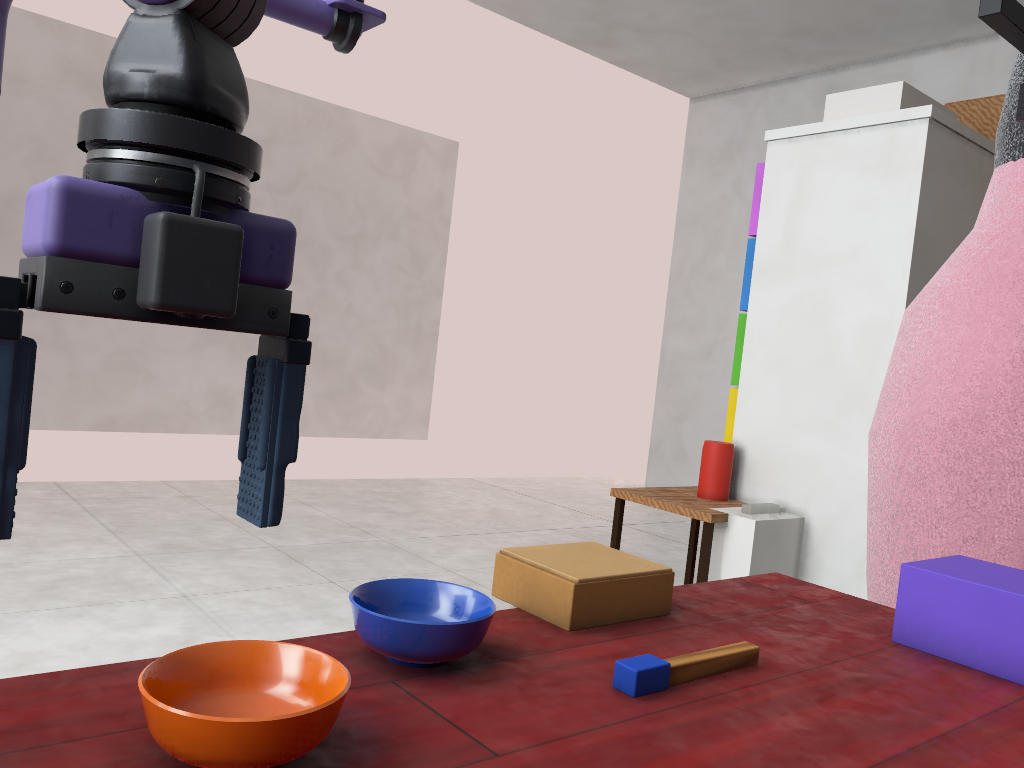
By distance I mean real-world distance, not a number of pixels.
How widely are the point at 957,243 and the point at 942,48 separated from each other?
2.878 meters

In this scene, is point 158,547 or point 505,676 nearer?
point 505,676

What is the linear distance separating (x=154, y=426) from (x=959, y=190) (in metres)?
6.542

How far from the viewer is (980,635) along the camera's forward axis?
0.879 metres

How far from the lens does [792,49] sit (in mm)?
5500

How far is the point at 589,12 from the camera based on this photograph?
527.2 centimetres

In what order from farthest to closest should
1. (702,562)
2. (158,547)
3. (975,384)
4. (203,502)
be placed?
(203,502) → (158,547) → (702,562) → (975,384)

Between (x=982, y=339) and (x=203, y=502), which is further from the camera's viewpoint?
(x=203, y=502)

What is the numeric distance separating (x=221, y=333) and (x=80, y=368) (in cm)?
121.1

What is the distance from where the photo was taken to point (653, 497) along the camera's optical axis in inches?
123.08

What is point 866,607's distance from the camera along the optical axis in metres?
1.091

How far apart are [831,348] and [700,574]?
930 millimetres

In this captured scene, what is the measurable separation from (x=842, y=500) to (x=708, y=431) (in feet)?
11.242

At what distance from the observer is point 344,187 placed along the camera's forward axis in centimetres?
832.1

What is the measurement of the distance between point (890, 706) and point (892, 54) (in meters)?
5.640

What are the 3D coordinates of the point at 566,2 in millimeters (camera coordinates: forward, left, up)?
(5163, -334, 2335)

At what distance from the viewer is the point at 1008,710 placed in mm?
773

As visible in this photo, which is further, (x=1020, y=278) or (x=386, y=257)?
(x=386, y=257)

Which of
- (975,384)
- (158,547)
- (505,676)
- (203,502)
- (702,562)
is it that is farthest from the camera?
(203,502)

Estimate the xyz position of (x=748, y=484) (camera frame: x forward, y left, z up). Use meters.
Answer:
(3.241, -0.909, -0.386)

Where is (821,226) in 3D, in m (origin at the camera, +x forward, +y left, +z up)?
(3.073, -1.127, 0.574)

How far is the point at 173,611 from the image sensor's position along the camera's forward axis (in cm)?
293.9

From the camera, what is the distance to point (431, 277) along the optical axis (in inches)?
356.82
